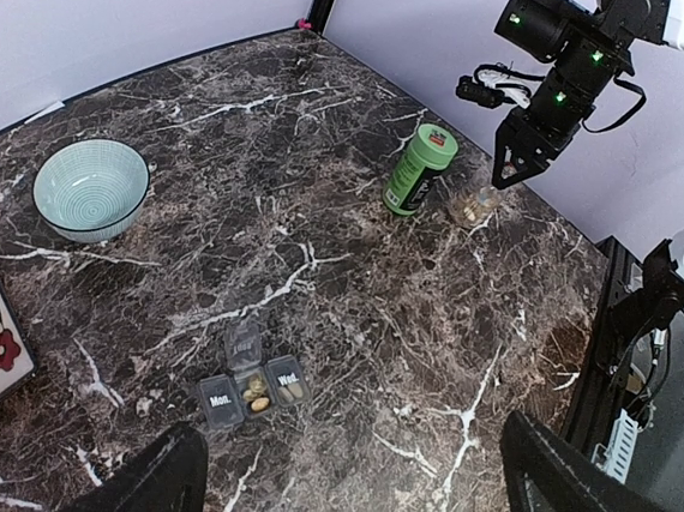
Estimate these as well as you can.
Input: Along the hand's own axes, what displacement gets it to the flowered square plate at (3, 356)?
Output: Shift 27.8 centimeters to the left, 10.5 centimeters down and 11.1 centimeters forward.
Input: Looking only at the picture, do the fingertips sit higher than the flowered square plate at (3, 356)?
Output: No.
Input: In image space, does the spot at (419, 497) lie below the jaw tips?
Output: Yes.
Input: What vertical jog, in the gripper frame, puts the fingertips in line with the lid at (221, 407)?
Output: The up/down move of the end effector in its own frame that lines it up with the lid at (221, 407) is 14.9 centimeters down.
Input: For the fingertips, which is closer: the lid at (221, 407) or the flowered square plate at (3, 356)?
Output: The answer is the lid.
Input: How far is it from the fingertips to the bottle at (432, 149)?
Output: Looks like 36.5 centimeters.
